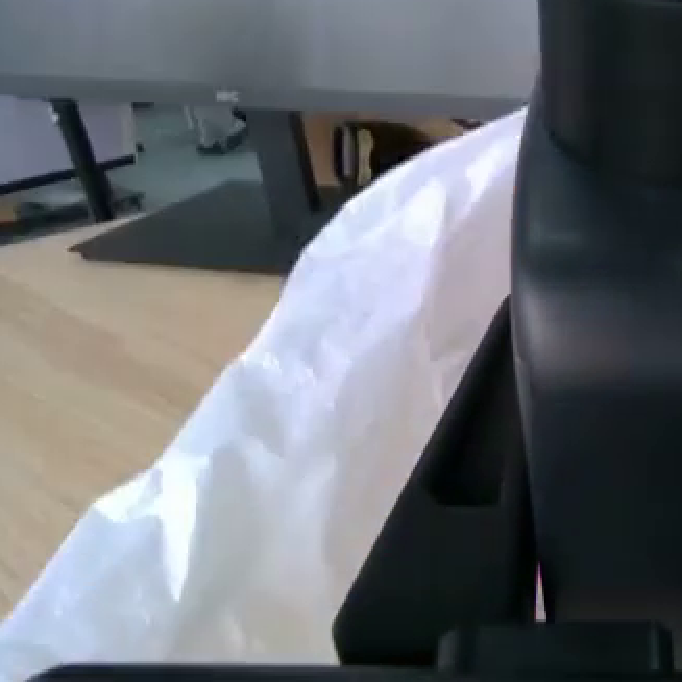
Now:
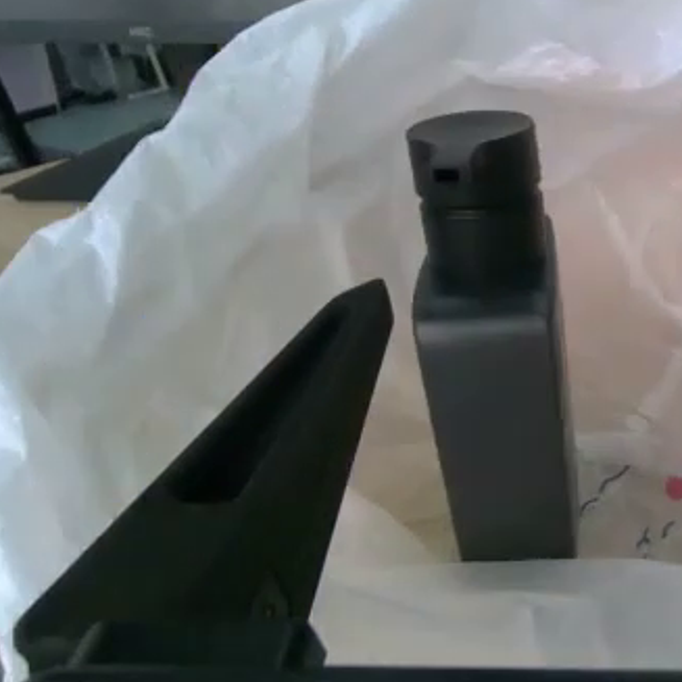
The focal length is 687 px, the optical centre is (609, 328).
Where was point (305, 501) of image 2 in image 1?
on the gripper
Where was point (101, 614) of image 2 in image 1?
on the gripper
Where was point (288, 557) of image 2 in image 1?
on the gripper
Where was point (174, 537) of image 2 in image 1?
on the gripper
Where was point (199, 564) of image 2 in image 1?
on the gripper
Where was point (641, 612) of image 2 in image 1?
out of view
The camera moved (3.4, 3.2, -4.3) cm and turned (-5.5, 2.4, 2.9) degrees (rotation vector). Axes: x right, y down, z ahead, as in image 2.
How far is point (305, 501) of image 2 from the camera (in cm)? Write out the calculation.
In image 1: it moves with the camera, so can't triangulate
Depth ≈ 8.3 cm
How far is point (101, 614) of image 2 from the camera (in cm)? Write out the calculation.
In image 1: it moves with the camera, so can't triangulate
Depth ≈ 6.0 cm
